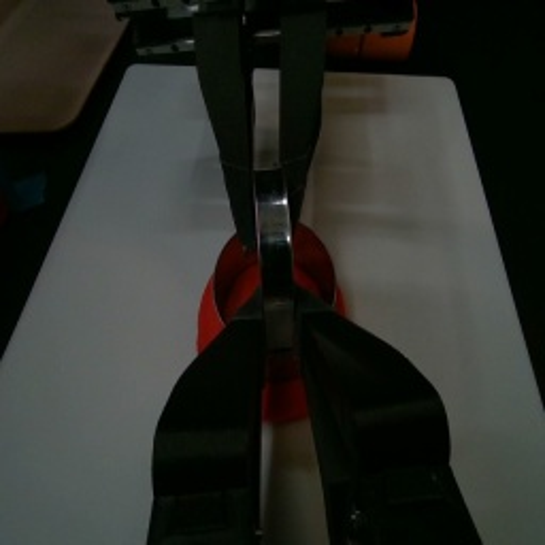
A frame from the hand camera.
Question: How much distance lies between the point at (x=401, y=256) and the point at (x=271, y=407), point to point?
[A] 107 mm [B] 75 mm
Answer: [A]

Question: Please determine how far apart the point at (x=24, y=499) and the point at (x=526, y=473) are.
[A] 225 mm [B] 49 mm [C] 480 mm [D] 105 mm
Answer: [A]

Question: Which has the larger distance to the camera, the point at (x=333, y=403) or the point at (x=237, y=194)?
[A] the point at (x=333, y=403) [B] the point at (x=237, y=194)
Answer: [B]

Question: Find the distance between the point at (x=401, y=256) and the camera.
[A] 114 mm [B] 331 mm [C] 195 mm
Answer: [C]

